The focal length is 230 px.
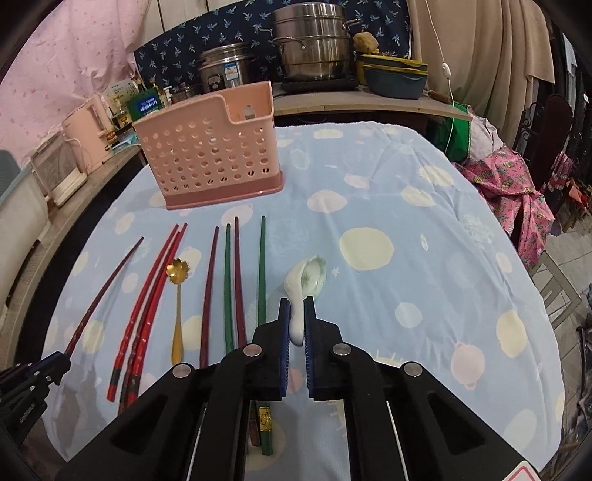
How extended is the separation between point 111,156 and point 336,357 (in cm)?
88.1

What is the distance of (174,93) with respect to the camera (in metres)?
0.912

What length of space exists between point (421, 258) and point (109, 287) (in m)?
0.371

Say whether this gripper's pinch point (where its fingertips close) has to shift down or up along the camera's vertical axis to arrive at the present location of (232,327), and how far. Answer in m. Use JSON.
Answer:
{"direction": "down", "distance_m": 0.030}

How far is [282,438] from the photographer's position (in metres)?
0.120

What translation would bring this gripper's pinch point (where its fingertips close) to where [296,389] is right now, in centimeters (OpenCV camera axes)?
(-0.2, 6.5, 1.5)

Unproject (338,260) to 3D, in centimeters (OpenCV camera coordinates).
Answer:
(3.9, 1.1, 21.3)

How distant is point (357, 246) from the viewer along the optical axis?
22.1 centimetres

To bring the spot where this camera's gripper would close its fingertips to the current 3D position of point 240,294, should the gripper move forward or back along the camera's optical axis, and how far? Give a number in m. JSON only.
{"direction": "forward", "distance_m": 0.071}

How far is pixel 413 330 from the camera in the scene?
15.9 centimetres

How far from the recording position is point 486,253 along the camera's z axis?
0.633 ft

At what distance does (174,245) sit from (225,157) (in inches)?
4.95

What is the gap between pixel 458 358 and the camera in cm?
13.5

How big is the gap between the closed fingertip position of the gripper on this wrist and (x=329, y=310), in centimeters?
6.1

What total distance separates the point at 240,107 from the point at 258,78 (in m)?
0.765

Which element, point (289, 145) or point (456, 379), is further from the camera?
point (289, 145)

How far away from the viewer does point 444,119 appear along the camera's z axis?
0.615 m

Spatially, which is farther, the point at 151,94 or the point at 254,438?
the point at 151,94

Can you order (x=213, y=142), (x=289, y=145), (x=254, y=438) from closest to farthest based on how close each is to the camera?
(x=254, y=438) → (x=213, y=142) → (x=289, y=145)

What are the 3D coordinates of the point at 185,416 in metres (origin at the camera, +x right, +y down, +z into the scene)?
(-0.032, 0.048, 0.046)

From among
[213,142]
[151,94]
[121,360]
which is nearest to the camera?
[121,360]

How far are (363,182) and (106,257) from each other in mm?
399

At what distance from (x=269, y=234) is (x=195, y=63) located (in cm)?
122.4

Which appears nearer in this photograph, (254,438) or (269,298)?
(254,438)

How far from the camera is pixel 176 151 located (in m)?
0.244

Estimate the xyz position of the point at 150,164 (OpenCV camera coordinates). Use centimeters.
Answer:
(-20.4, -11.7, 25.7)

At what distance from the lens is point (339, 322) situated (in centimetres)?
17.5
